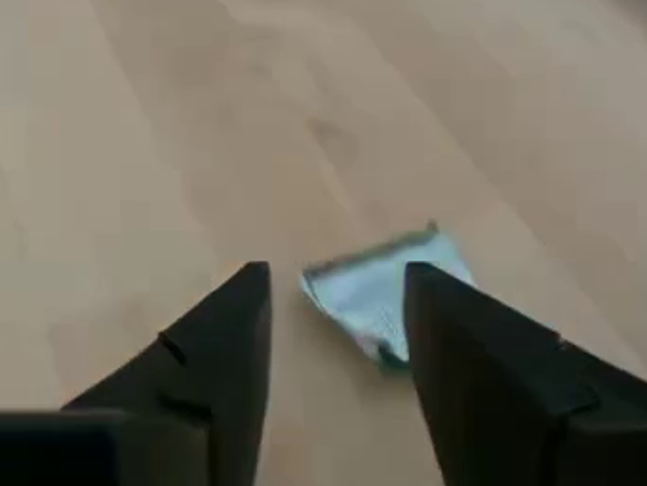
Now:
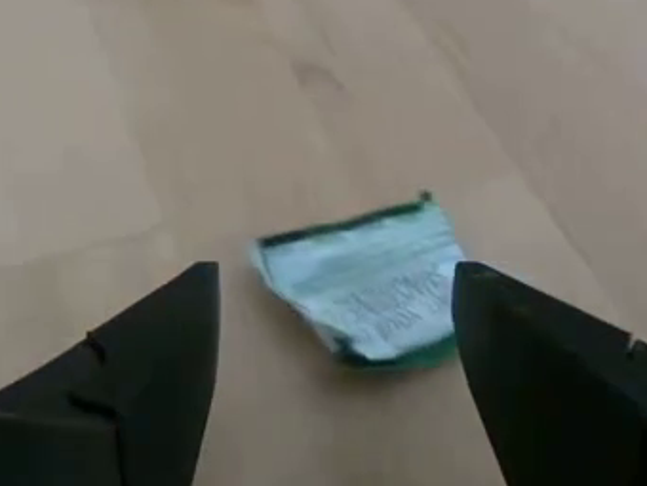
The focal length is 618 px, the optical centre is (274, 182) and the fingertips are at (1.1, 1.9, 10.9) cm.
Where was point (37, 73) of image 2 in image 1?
[98, 146]
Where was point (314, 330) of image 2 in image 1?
[357, 343]
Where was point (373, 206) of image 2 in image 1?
[389, 236]
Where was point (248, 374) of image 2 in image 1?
[305, 381]
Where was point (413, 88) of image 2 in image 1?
[410, 136]
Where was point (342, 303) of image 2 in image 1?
[377, 318]
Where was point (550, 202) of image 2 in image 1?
[534, 225]
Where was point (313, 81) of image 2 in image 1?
[327, 137]
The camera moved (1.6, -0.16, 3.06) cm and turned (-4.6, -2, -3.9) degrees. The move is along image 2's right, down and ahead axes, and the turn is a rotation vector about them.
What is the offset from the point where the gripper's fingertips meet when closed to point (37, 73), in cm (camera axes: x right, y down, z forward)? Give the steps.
Same point in image 1: (98, 146)
Lens distortion: small
Corrected for the turn = (98, 146) rotated by (4.6, 2, 3.9) degrees = (124, 85)
Parallax in x = 124 - 37 = 87 px
Pixels from centre = 124 - 274 = -150 px
Depth = (focal length × move right - pixels from centre × move ahead) / parallax = (618 × 1.6 - (-150) × 3.06) / 87 = (988.8 - (-459)) / 87 = 1447.8 / 87 = 16.6 cm
Right of the camera = (x - centre x) × depth / focal length = (37 - 274) × 16.6 / 618 = -6.4 cm
Down from the camera = (y - centre y) × depth / focal length = (73 - 182) × 16.6 / 618 = -2.9 cm
Offset = (right, down, depth) - fingertips = (-6.4, -2.9, 16.6) - (1.1, 1.9, 10.9) = (-7.5, -4.8, 5.7) cm
Is that point where the fingertips would close? no
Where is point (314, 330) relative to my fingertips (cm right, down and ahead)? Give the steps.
Same point in image 1: (357, 343)
Lens distortion: small
Corrected for the turn = (357, 343) rotated by (4.6, 2, 3.9) degrees = (368, 298)
Parallax in x = 368 - 314 = 54 px
Pixels from centre = 368 - 274 = 94 px
Depth = (focal length × move right - pixels from centre × move ahead) / parallax = (618 × 1.6 - 94 × 3.06) / 54 = (988.8 - 287.64) / 54 = 701.16 / 54 = 13.0 cm
Right of the camera = (x - centre x) × depth / focal length = (314 - 274) × 13.0 / 618 = 0.8 cm
Down from the camera = (y - centre y) × depth / focal length = (330 - 182) × 13.0 / 618 = 3.1 cm
Offset = (right, down, depth) - fingertips = (0.8, 3.1, 13.0) - (1.1, 1.9, 10.9) = (-0.3, 1.2, 2.1) cm
Is that point where the fingertips would close? no
